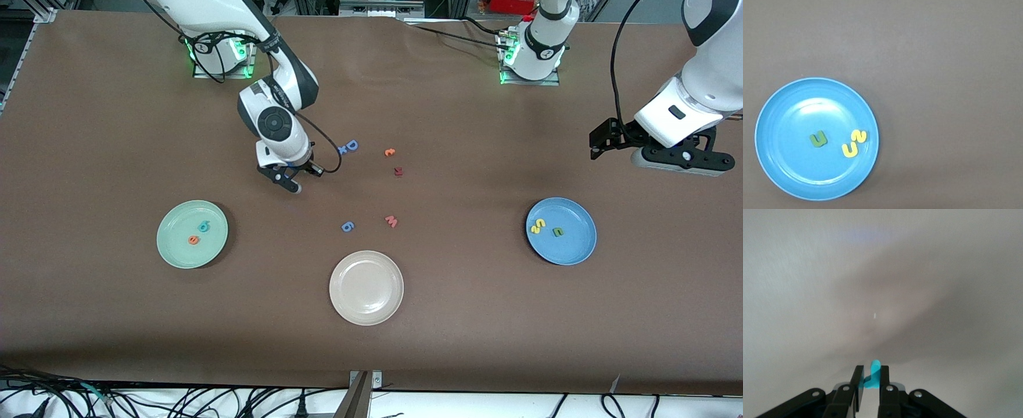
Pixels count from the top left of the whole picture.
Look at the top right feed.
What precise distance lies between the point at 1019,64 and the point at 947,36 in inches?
4.88

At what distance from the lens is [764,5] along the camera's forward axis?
53.9 cm

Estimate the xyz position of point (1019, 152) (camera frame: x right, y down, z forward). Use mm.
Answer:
(224, 81, 558)

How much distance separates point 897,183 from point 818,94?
196 millimetres

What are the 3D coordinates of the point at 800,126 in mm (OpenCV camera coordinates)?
(-136, 36, 535)

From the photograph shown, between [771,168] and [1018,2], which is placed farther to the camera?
[1018,2]

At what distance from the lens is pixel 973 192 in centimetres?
55.4

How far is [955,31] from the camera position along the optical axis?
0.554 m

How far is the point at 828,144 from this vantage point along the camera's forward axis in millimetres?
536

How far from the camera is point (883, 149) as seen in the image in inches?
21.53

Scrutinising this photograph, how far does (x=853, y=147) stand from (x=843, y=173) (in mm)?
47

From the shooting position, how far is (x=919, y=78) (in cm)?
55.1

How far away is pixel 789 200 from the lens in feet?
1.765

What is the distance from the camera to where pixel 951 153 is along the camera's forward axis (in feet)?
1.812

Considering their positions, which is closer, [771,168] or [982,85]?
[771,168]

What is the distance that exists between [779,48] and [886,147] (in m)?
0.237

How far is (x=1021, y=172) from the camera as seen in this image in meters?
0.558

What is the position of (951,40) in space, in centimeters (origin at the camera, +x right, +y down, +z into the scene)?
(10.8, -10.1, 55.4)

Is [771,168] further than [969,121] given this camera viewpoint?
No

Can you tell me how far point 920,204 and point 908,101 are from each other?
0.568ft

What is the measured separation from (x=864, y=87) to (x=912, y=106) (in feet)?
0.279
